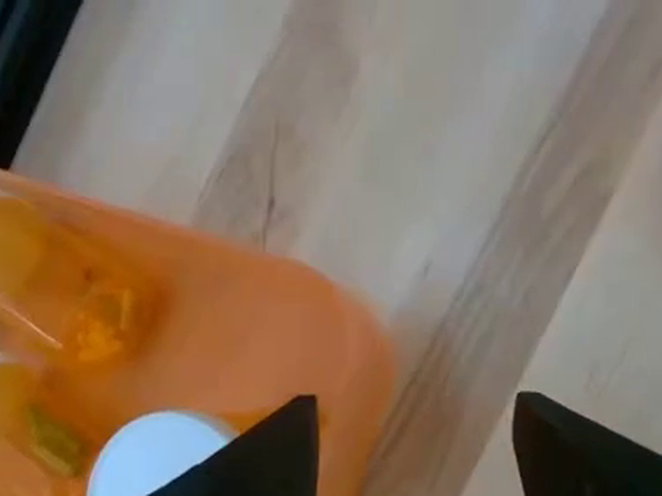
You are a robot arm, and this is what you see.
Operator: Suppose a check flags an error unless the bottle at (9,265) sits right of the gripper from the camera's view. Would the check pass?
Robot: no
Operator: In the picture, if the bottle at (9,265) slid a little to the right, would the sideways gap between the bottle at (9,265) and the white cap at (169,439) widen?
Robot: no
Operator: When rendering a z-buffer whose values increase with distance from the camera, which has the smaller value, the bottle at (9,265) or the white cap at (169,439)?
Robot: the white cap
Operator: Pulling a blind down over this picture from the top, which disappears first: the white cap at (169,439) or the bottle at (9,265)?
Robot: the bottle
